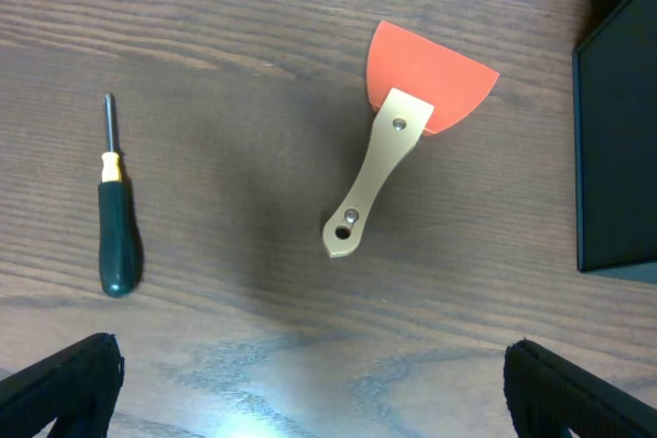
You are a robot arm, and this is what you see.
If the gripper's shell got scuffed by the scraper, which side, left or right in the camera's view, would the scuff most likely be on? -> right
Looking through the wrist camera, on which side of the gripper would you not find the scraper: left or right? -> left
